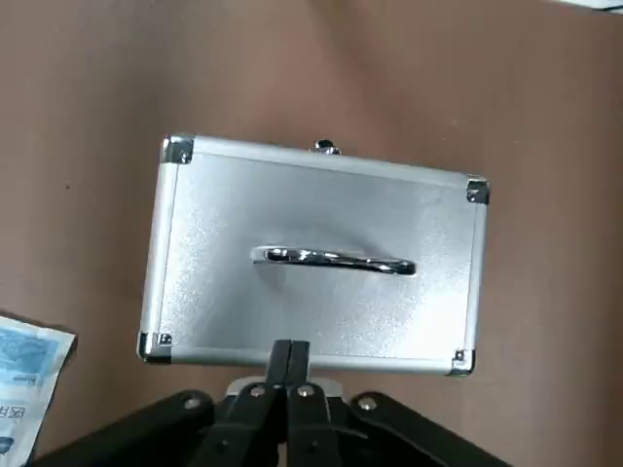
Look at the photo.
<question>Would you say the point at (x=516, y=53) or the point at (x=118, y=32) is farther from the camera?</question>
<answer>The point at (x=516, y=53).</answer>
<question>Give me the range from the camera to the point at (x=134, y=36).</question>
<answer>Roughly 0.394 m.</answer>
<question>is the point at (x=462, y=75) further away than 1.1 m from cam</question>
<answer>No.</answer>
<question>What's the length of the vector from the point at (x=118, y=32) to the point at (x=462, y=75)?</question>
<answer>Roughly 0.394 m.</answer>
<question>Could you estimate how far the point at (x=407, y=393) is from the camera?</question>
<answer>Roughly 0.443 m.</answer>
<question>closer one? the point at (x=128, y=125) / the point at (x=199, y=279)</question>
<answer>The point at (x=199, y=279).</answer>
